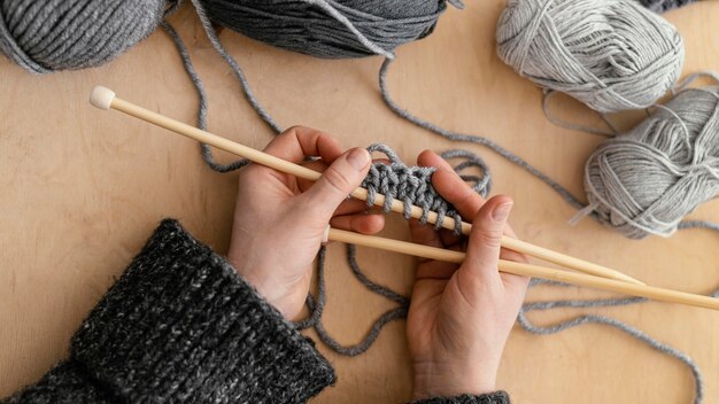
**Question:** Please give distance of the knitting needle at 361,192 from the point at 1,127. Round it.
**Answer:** 9 inches

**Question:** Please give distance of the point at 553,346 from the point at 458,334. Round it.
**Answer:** 3 inches

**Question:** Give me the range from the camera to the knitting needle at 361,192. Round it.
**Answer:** 25 inches

